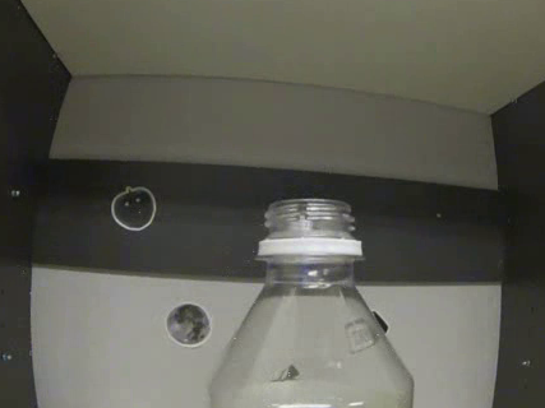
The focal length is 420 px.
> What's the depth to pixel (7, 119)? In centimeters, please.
Approx. 27.0 cm.
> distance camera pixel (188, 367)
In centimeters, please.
Approx. 33.3 cm.
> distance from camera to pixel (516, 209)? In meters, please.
Approx. 0.368 m.
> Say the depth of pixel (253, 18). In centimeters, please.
Approx. 29.9 cm.
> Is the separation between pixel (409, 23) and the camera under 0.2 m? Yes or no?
No.
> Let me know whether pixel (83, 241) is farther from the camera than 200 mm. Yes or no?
Yes.
